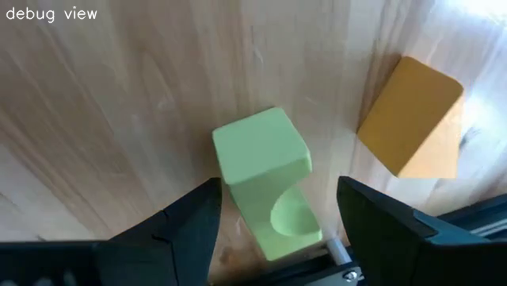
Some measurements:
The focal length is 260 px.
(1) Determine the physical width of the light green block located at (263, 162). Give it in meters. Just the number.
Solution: 0.027
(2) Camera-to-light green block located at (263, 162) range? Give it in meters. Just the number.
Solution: 0.082
